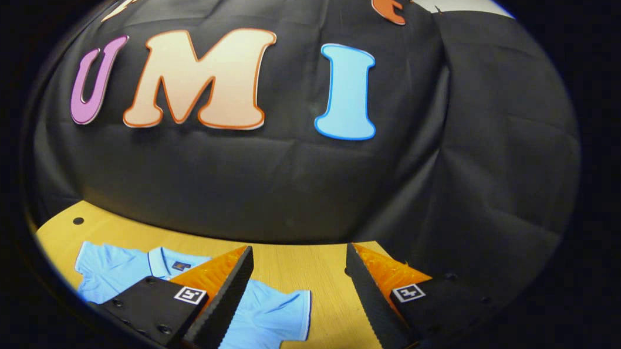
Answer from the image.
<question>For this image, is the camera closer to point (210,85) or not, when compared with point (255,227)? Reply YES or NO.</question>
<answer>YES</answer>
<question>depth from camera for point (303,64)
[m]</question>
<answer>0.377 m</answer>
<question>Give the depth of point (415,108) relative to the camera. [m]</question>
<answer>0.496 m</answer>
